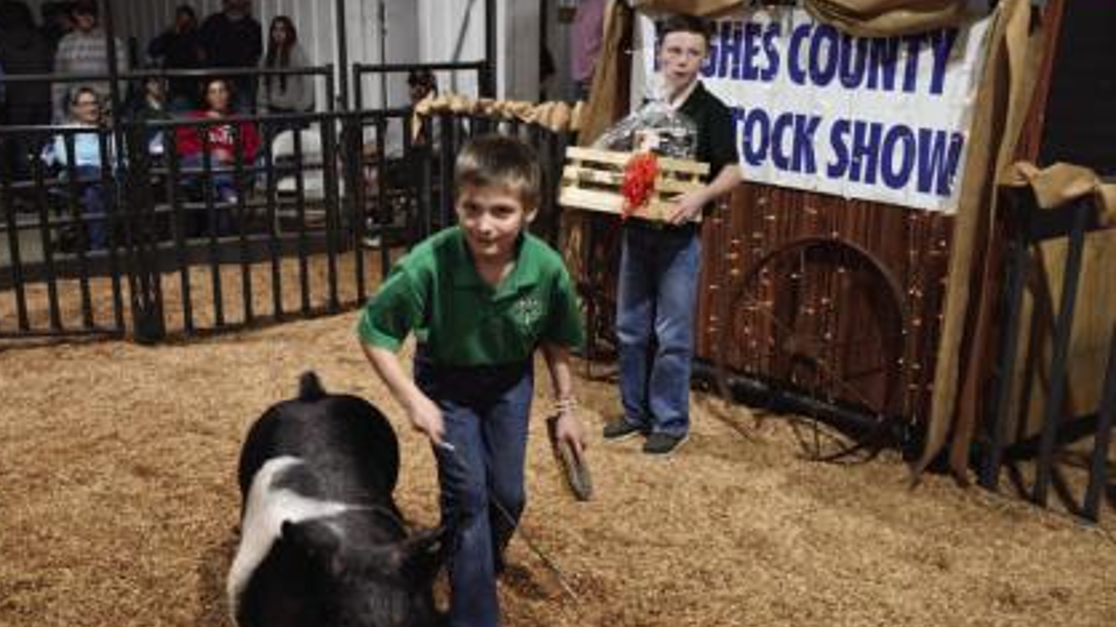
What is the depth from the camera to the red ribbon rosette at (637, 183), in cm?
510.2
